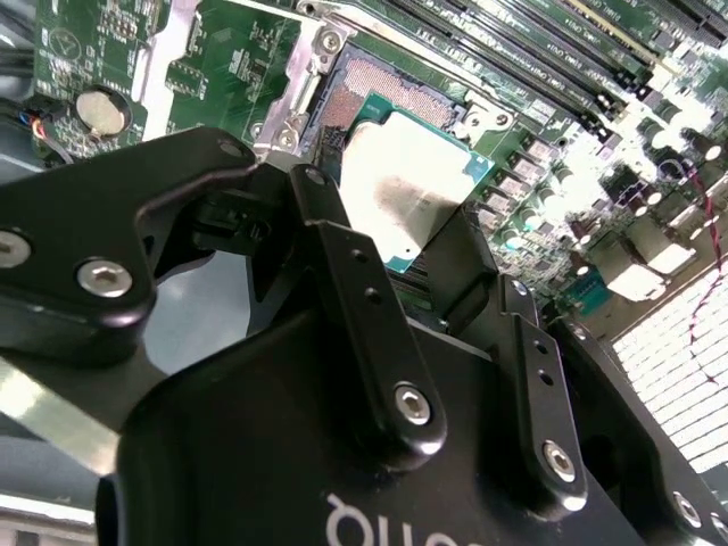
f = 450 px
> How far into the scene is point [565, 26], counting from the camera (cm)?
17.6
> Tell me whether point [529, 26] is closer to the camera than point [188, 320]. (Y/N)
Y
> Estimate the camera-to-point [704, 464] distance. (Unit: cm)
18.4
